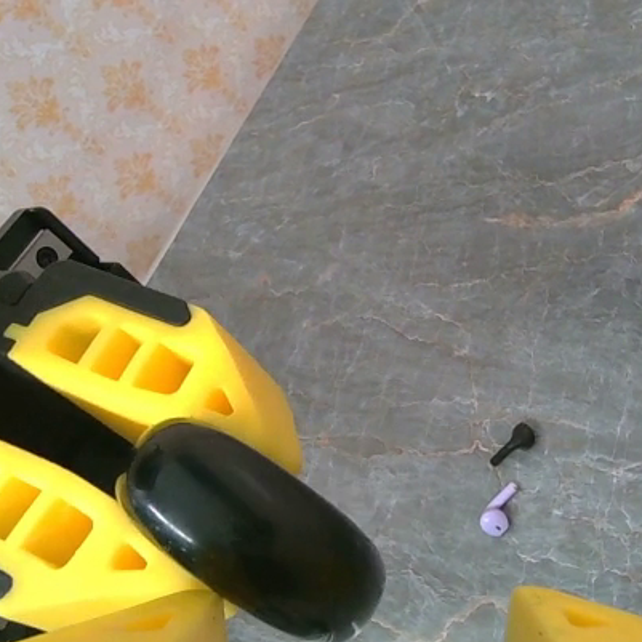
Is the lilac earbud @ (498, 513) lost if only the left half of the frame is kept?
yes
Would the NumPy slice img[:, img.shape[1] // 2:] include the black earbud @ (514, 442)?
yes
